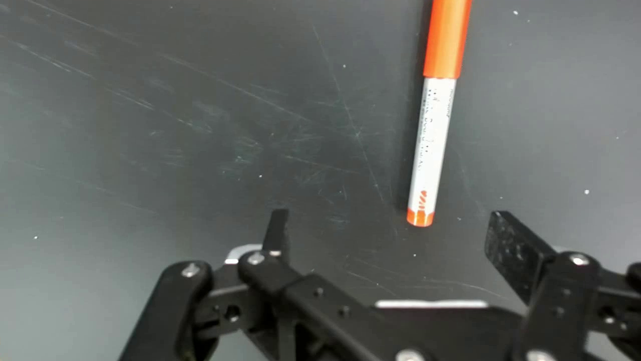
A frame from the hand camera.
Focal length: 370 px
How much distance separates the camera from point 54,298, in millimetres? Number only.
303
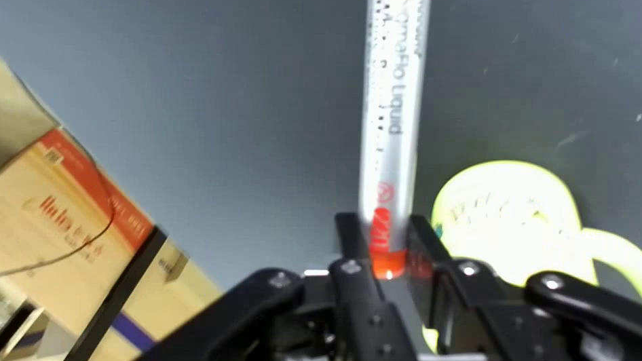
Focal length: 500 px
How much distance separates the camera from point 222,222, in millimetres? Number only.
406
